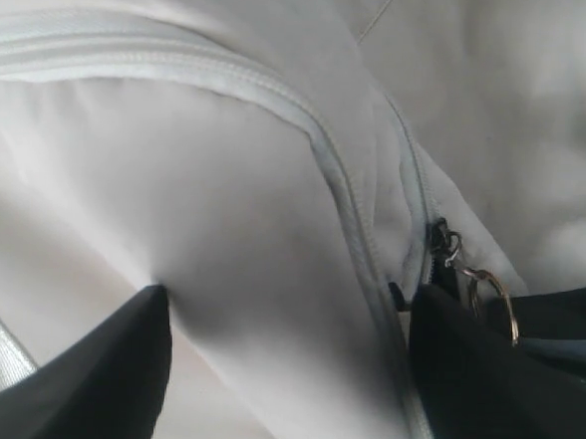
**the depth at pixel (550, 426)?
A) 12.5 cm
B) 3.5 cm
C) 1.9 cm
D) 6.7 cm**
D) 6.7 cm

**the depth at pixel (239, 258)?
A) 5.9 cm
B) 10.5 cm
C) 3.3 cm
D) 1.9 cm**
B) 10.5 cm

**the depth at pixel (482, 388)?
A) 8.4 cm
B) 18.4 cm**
A) 8.4 cm

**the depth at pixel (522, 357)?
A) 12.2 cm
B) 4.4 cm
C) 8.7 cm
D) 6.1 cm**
C) 8.7 cm

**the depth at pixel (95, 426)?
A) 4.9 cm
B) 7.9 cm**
B) 7.9 cm

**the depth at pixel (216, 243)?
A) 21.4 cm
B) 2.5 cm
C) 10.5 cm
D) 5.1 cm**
C) 10.5 cm

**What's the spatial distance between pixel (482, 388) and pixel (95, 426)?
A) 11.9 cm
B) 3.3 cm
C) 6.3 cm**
C) 6.3 cm

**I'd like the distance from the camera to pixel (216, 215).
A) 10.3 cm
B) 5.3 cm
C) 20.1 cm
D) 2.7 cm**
A) 10.3 cm

